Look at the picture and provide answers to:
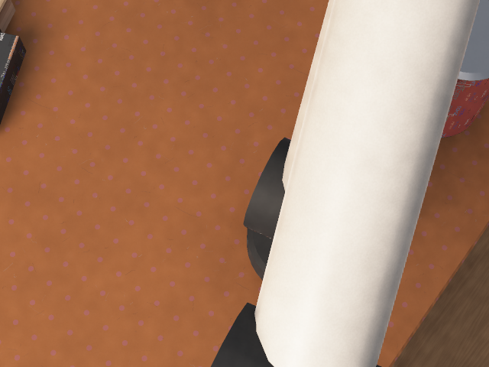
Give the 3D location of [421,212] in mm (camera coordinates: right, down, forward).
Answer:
(144, 23, 677)

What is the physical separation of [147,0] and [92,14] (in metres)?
0.051

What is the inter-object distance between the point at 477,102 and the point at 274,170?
192mm

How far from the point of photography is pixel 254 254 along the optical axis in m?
0.630

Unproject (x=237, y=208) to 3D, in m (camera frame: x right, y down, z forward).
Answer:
(-0.006, 0.020, 0.677)

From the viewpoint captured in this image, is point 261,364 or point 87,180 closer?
point 261,364

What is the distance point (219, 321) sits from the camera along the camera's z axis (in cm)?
64.4

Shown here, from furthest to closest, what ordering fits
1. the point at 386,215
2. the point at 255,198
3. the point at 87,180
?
the point at 87,180
the point at 255,198
the point at 386,215

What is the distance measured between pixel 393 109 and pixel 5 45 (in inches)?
19.02

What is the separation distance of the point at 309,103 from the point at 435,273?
0.376 meters

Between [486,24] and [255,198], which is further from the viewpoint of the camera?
[486,24]

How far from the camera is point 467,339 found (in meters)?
1.263

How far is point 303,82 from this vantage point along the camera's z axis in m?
0.717

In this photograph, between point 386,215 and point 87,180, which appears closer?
point 386,215

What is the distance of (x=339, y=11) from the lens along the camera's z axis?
305mm

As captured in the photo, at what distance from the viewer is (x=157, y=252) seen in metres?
0.663

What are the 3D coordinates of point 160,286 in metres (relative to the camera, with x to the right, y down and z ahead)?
(-0.066, 0.081, 0.653)

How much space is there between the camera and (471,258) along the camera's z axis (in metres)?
1.308

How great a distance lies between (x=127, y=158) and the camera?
691mm

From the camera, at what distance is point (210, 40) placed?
0.731 metres

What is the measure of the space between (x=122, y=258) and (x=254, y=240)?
110 millimetres

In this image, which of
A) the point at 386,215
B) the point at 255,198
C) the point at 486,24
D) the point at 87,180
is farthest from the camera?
the point at 87,180

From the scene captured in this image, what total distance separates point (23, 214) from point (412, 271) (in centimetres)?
31.5
